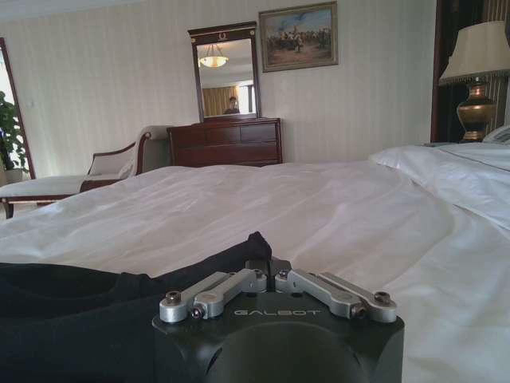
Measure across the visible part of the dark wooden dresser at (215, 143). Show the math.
Actual span ≈ 115.1 cm
Endpoints: (170, 146), (280, 141)
Apparent span = √((280 - 170)² + (146 - 141)²) = 110 px
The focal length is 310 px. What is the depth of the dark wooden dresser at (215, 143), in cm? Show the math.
Distance = focal length · actual span / apparent span = 310 · 115.1 / 110 = 324.4 cm
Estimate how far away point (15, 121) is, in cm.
438.7
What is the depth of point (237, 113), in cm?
353.9
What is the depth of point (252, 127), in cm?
309.9
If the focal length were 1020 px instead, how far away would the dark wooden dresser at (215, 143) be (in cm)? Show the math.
Distance = focal length · actual span / apparent span = 1020 · 115.1 / 110 = 1067.3 cm
